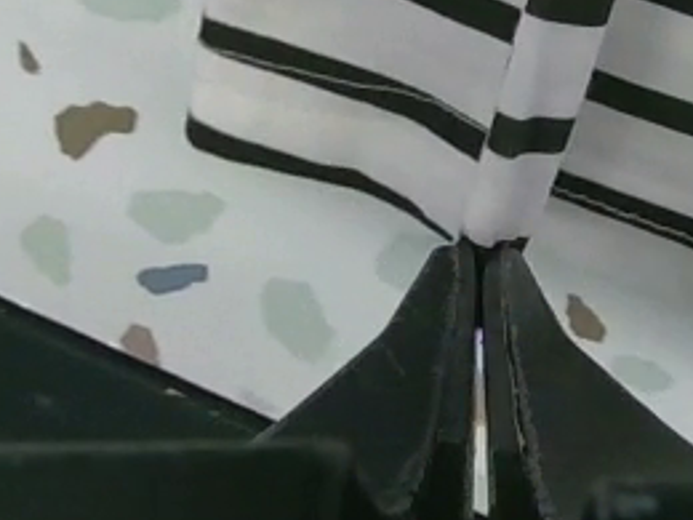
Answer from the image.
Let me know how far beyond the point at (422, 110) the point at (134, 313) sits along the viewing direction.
approx. 4.5 cm

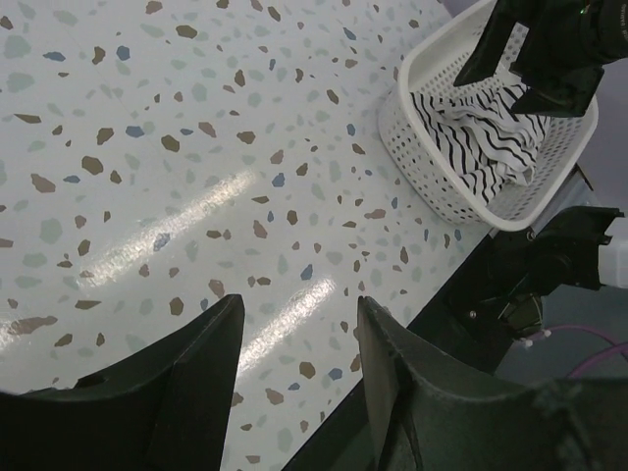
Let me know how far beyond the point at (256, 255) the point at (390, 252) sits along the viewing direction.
approx. 7.0 cm

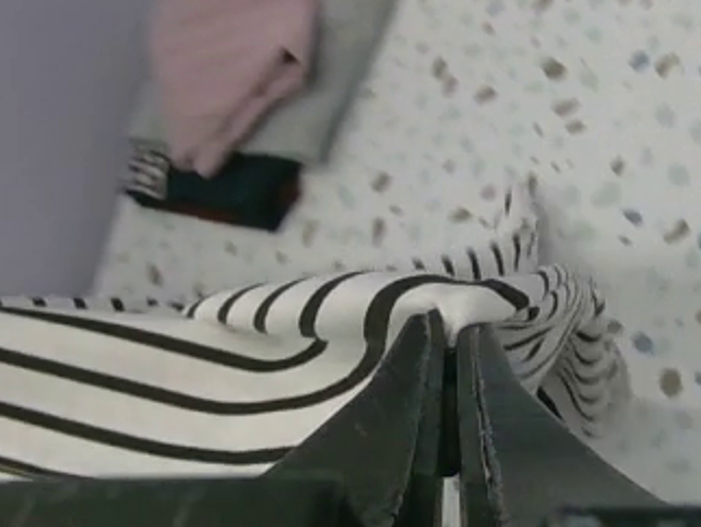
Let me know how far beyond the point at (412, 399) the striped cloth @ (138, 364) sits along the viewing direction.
approx. 17.0 cm

